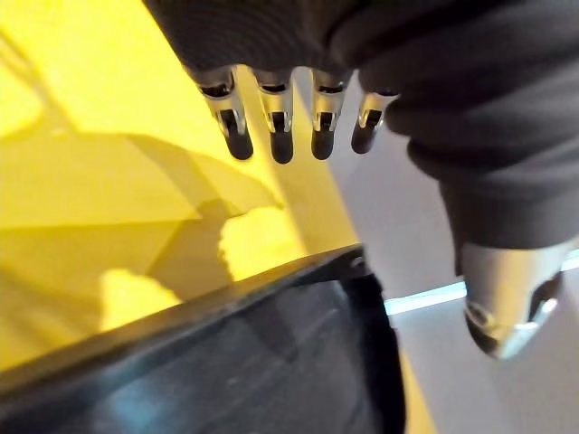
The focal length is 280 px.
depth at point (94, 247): 0.10 metres.
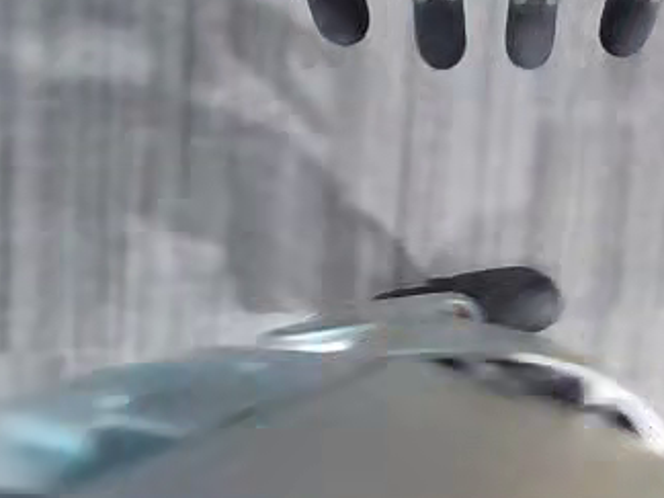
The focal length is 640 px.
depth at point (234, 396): 0.19 metres.
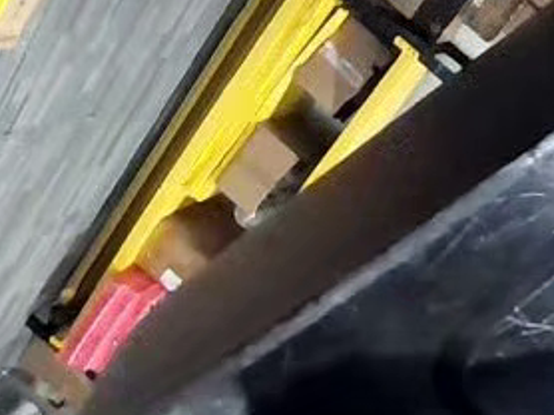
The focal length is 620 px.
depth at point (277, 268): 0.11 metres.
